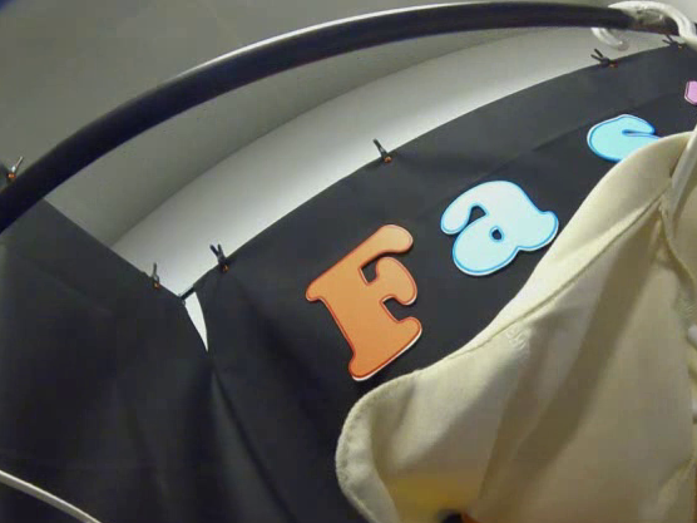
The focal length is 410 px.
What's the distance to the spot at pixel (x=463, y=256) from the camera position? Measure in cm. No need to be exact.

81 cm

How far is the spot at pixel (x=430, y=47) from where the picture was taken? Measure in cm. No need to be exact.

199 cm

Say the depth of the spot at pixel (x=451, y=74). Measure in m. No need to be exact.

1.88 m

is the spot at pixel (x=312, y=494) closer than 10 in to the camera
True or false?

False

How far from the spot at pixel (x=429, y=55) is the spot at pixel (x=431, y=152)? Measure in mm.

1427 mm

